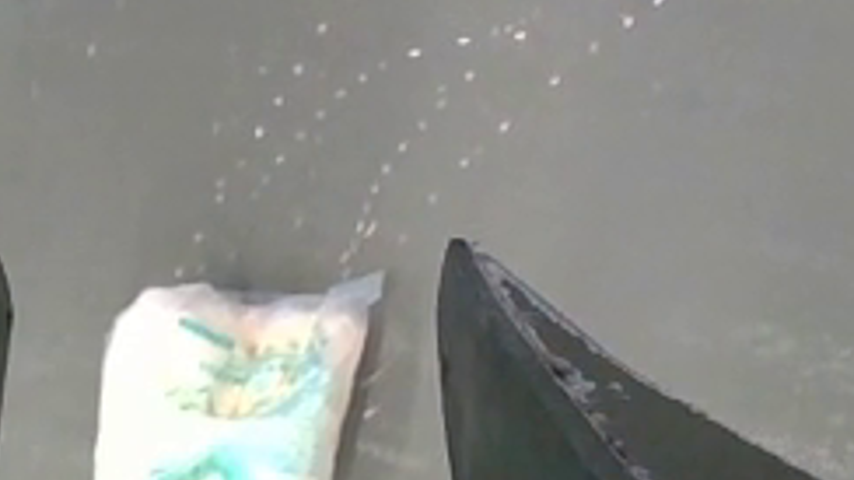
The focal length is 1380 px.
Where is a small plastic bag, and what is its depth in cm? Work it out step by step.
Position in the image: (229, 387)
Edges: (101, 421), (338, 439)
Size in the image = sqrt((338 - 101)**2 + (439 - 421)**2) = 238 px
Real size ~ 6.9 cm
Depth = focal length * real size / size in the image = 1380 * 6.9 / 238 = 40.0 cm
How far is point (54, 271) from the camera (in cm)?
44.9
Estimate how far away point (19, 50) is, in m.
0.466
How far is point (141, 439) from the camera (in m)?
0.395
